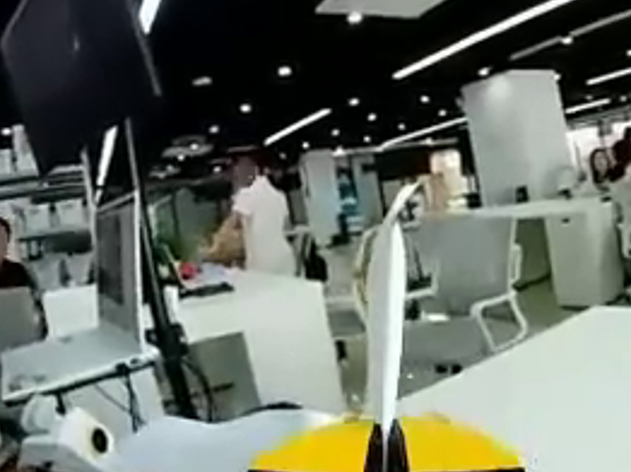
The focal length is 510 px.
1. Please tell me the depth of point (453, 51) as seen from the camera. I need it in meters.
4.831 meters, roughly.
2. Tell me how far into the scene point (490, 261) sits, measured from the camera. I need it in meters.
Roughly 2.314 meters from the viewpoint.
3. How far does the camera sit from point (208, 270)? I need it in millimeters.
It's roughly 3144 millimeters from the lens.
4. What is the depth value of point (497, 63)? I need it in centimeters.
Somewhere near 528.8 centimeters.
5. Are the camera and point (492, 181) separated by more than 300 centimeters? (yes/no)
yes
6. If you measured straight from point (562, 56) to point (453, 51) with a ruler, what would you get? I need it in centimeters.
roughly 151.1 centimeters
